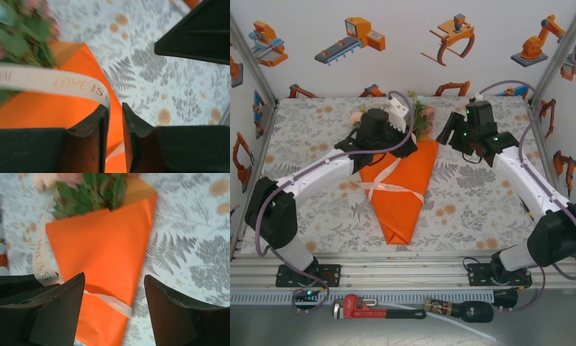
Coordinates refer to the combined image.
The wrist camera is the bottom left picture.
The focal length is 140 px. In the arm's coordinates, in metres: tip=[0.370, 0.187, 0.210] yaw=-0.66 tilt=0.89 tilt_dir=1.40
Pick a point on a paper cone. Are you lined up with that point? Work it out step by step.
Paper cone: pixel (104, 263)
Spot straight below the gripper: (159, 259)
Offset right in the image ≈ -0.124 m
Offset up in the image ≈ -0.014 m
Image right, in the arm's axes = (cos(yaw), sin(yaw)) = (cos(-0.66), sin(-0.66)) = (0.790, -0.613)
Image up, in the arm's axes = (-sin(yaw), cos(yaw)) = (0.613, 0.790)
Move = offset right × image right + offset up × image up = -0.124 × (0.790, -0.613) + (-0.014) × (0.613, 0.790) = (-0.107, 0.065) m
New position = tip + move = (0.370, 0.187) + (-0.107, 0.065) = (0.263, 0.252) m
Distance to move = √((-0.107)² + 0.065²) = 0.125 m
Lined up (within 0.02 m)? 0.125 ≥ 0.02, so no
